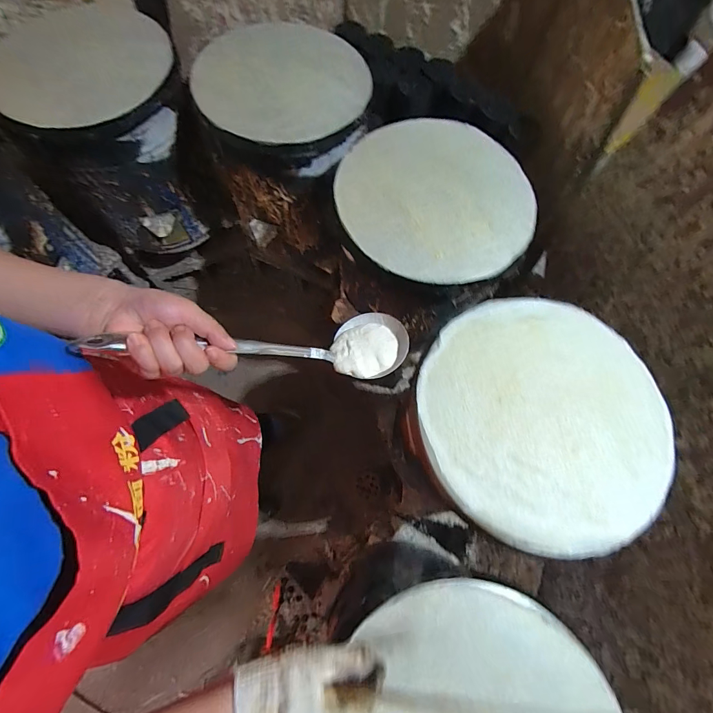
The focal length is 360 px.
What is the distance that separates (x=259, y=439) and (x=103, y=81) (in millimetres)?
974

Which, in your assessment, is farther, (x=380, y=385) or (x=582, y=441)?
(x=380, y=385)

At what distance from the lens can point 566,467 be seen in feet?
1.749

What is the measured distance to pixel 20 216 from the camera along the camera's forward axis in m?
0.826

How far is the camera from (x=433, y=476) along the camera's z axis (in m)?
0.530

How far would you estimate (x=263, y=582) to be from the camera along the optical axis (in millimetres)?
1230

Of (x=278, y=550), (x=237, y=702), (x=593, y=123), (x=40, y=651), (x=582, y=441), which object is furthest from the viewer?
(x=278, y=550)

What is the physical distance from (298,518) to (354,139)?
1.192 meters

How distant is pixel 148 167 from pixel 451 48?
4.165 ft

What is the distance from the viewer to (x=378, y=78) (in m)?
1.015

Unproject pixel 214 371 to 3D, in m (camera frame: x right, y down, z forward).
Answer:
(-0.567, 0.060, 1.435)

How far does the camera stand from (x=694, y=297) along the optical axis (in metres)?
0.794

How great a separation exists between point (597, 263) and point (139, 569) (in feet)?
4.595

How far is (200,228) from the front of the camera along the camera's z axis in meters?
1.124

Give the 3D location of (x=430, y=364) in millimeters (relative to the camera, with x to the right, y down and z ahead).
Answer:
(116, 12, 570)

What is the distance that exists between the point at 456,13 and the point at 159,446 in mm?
1667

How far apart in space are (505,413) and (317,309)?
1190 millimetres

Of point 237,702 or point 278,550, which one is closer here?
point 237,702

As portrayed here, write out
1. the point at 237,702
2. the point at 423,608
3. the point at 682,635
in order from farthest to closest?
the point at 682,635 > the point at 423,608 > the point at 237,702

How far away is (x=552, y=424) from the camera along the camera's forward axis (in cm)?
55.1

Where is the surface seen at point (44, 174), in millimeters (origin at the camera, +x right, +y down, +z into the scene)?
(-787, -460, 897)

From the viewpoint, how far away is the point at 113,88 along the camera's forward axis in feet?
2.925

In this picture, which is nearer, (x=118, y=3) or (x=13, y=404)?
(x=13, y=404)
